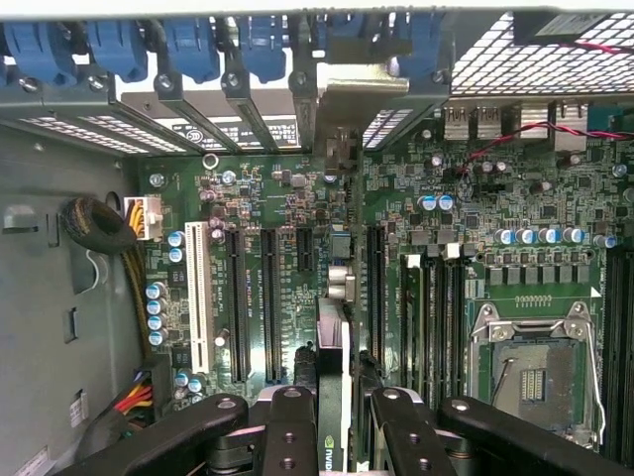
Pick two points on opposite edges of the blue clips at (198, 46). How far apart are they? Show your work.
Physical size ~ 1.2 cm
Endpoints: (171, 54), (214, 43)
Size in pixels = sqrt((214 - 171)**2 + (54 - 43)**2) = 44 px
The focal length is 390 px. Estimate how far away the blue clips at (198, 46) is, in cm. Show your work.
Depth = focal length * physical size / size in pixels = 390 * 1.2 / 44 = 10.6 cm
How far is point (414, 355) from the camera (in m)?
0.233
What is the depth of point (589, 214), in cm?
22.9
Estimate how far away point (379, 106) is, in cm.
12.7
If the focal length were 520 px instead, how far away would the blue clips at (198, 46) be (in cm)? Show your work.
Depth = focal length * physical size / size in pixels = 520 * 1.2 / 44 = 14.2 cm
